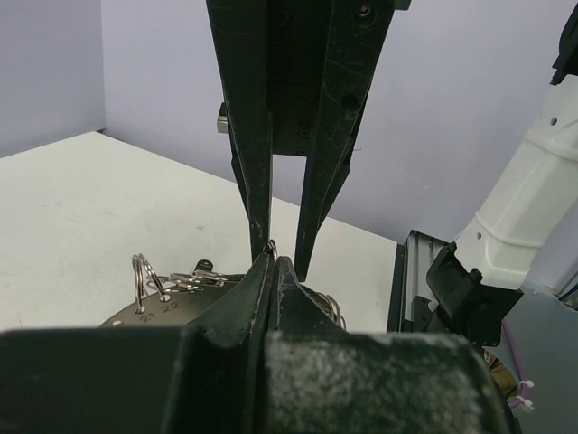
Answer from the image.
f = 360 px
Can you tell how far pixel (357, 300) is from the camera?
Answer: 51.2 centimetres
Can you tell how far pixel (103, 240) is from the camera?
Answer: 49.7 centimetres
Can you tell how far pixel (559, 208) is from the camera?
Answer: 31.2 centimetres
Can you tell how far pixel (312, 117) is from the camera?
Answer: 16.3 centimetres
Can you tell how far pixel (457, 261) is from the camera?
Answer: 38.2 centimetres
